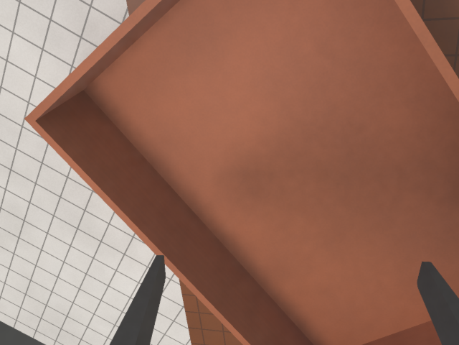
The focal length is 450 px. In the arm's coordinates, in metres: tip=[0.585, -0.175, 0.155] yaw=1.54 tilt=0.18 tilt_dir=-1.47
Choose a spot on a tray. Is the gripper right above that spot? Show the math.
Tray: at (304, 169)
Spot straight below the gripper: (303, 195)
Gap right in the picture ≈ 0.000 m
Gap up in the picture ≈ 0.015 m
Picture right, in the arm's axes = (cos(yaw), sin(yaw)) = (cos(1.54), sin(1.54)) = (0.031, 1.000)
Picture up, in the arm's axes = (-sin(yaw), cos(yaw)) = (-1.000, 0.031)
Move = gap right × picture right + gap up × picture up = 0.000 × (0.031, 1.000) + 0.015 × (-1.000, 0.031) = (-0.015, 0.000) m
Target = tip + move = (0.585, -0.175) + (-0.015, 0.000) = (0.570, -0.175) m
Distance to move = √((-0.015)² + 0.000²) = 0.015 m
Lined up (within 0.02 m)? 0.015 < 0.02, so yes
